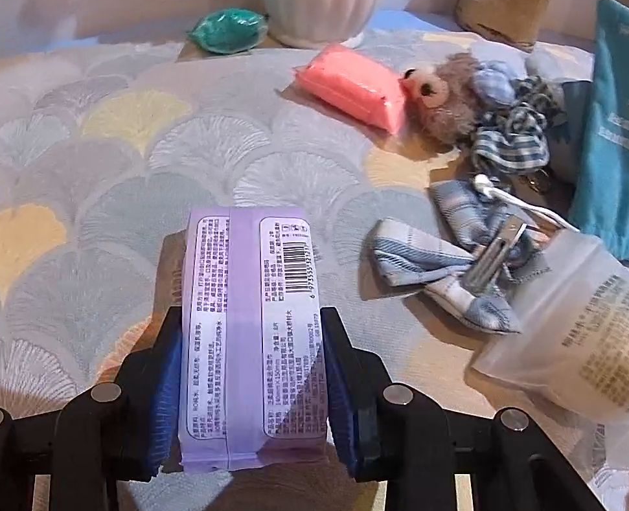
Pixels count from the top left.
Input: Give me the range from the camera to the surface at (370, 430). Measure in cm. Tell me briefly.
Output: 7.3cm or so.
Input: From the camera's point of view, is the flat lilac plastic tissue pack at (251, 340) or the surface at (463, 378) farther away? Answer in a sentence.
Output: The surface at (463, 378) is further away.
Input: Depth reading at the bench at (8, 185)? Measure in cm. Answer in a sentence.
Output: It's 14.2cm away.
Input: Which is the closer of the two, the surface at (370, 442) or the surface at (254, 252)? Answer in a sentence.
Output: The closer one is the surface at (370, 442).
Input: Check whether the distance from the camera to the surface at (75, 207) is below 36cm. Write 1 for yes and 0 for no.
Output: 1
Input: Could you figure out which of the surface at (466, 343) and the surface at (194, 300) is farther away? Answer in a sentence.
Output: The surface at (466, 343), it's more distant.
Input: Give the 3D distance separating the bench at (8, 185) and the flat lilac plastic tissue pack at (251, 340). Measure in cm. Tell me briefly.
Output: Estimated: 14.2cm.
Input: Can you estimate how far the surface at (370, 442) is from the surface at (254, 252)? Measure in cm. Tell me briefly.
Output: Around 6.6cm, point to point.
